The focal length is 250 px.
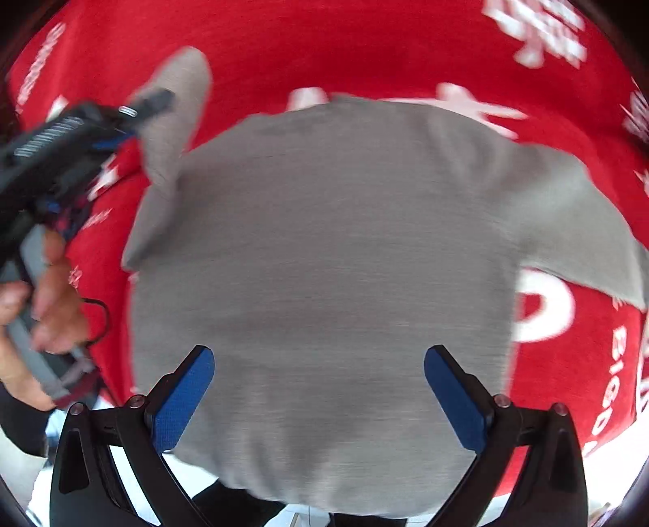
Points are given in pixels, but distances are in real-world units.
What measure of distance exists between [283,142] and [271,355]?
0.212 m

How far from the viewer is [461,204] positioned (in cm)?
16.8

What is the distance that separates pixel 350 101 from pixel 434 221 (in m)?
0.172

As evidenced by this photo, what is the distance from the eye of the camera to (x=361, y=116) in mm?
219

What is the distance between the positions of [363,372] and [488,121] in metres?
0.287

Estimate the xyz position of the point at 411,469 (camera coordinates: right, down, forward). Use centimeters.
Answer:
(7.7, 15.8, 14.8)

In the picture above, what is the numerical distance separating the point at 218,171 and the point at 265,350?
20.5 centimetres

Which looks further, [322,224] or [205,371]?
[322,224]

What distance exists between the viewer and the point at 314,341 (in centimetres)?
17.9

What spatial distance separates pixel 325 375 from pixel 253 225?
14.2cm

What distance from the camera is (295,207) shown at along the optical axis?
20.9 cm

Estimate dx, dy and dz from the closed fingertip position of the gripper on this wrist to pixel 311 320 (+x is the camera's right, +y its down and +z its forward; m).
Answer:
(-0.006, -0.004, 0.053)

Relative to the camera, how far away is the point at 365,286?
6.97 inches

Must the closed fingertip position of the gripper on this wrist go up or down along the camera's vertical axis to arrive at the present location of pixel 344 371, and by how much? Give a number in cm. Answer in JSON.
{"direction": "down", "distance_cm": 3.1}

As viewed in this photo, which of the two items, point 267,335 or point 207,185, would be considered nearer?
point 267,335

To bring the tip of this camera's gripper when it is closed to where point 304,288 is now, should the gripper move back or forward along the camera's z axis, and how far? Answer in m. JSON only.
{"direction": "forward", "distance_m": 0.060}

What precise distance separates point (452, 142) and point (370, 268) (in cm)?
14.5

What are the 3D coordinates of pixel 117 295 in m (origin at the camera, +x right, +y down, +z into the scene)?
(-0.337, 0.032, 0.319)

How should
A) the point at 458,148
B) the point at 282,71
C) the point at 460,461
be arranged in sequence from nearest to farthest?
the point at 460,461 < the point at 458,148 < the point at 282,71

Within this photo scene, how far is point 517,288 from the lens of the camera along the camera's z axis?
5.71 inches

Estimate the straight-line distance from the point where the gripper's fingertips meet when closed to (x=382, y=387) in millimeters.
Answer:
69

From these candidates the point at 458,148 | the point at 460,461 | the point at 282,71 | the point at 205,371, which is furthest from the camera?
the point at 282,71

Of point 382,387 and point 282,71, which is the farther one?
point 282,71

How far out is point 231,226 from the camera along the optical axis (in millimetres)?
223

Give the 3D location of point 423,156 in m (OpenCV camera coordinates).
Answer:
(0.093, -0.106, 0.187)

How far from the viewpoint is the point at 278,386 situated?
7.06 inches

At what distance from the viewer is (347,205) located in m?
0.197
